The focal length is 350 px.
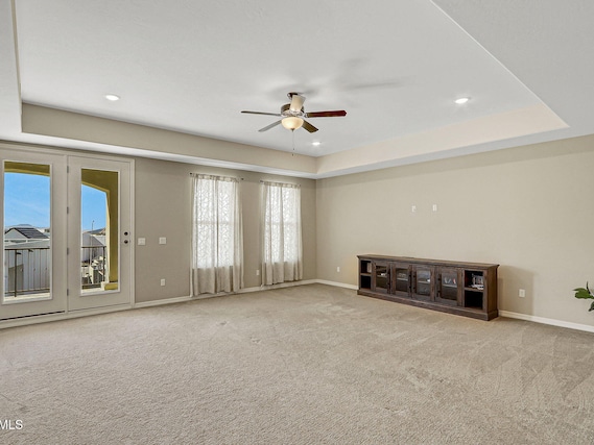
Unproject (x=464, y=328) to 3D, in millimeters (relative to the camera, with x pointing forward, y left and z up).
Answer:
(4496, -2127, -1359)

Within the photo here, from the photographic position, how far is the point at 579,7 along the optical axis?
1.92m

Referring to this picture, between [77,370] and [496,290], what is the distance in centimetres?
538

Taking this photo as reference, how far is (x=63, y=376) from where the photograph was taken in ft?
9.74

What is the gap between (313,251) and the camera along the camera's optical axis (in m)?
8.15

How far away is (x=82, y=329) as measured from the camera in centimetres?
430

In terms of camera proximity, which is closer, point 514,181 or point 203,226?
point 514,181

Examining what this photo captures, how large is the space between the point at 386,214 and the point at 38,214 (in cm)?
571

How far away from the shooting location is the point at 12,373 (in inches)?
118

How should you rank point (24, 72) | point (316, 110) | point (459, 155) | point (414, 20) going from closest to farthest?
point (414, 20), point (24, 72), point (316, 110), point (459, 155)

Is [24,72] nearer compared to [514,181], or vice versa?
[24,72]

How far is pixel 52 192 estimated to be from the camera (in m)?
4.72

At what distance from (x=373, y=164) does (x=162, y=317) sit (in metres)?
4.35

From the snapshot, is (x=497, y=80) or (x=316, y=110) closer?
(x=497, y=80)

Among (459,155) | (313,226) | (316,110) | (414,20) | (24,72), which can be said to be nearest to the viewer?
(414,20)

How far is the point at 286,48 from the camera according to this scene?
2842 millimetres

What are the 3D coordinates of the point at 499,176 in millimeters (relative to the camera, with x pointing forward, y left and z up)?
(5264, -3010, 684)

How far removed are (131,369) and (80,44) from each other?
284cm

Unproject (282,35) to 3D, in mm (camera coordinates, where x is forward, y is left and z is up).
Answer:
(2658, 115, 1439)

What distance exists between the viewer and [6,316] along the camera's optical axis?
438cm

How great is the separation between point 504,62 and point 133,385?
3831mm

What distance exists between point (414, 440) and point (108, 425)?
1.99 m

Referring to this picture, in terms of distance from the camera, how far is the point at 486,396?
2.72 m
